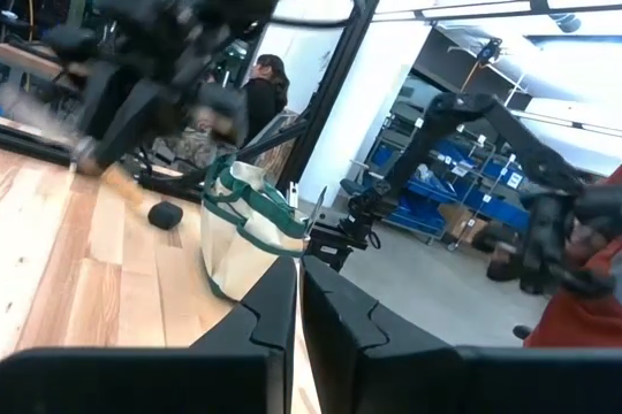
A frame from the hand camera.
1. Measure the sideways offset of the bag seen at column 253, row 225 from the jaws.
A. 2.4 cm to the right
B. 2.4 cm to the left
B.
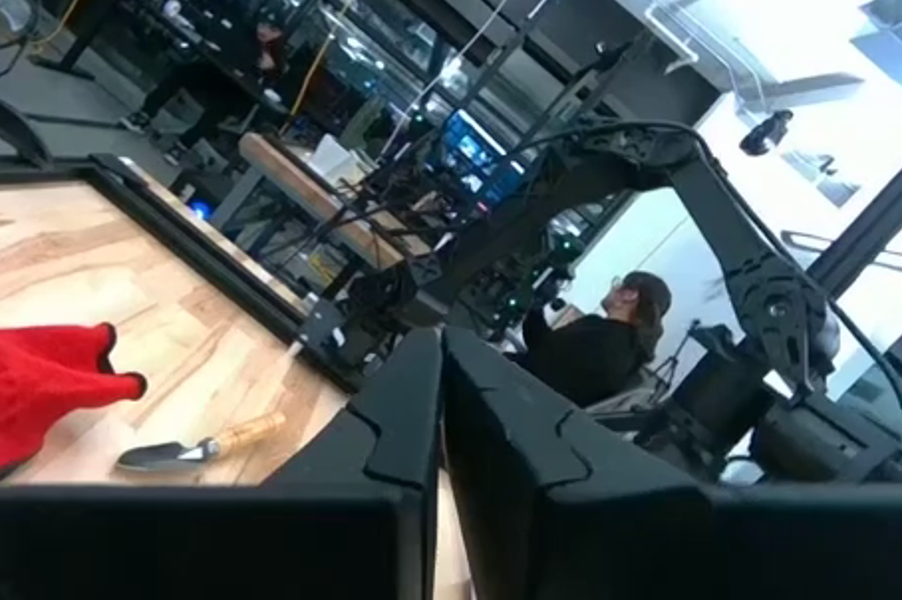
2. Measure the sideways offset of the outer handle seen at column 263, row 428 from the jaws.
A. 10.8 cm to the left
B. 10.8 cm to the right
A.
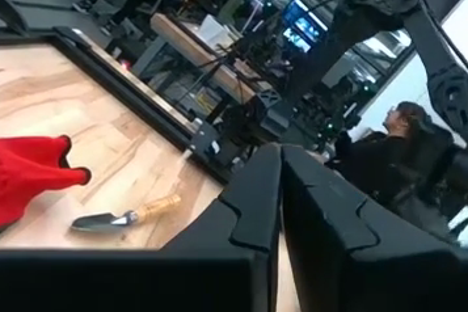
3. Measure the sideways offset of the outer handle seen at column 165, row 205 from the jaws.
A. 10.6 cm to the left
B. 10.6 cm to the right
A.
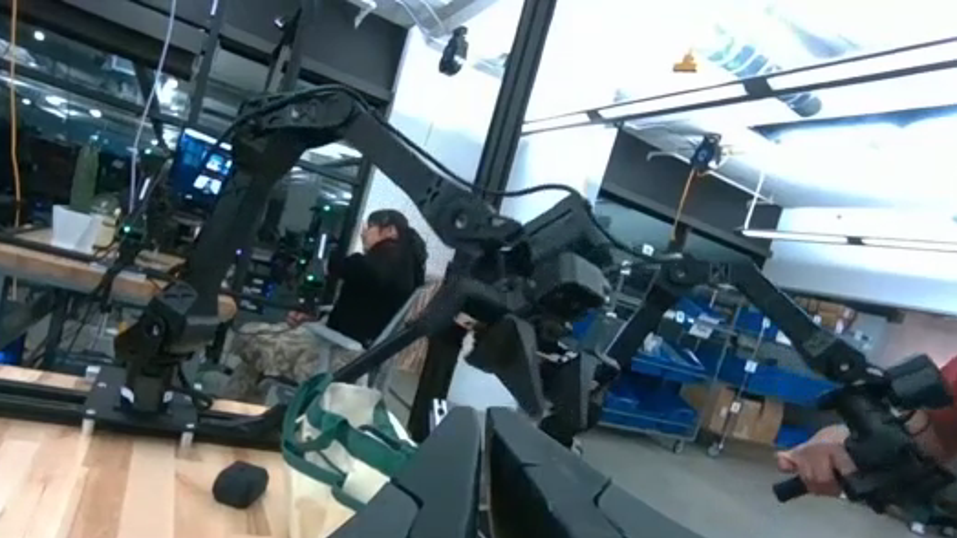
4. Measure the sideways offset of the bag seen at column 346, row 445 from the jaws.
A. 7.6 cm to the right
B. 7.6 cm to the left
B.
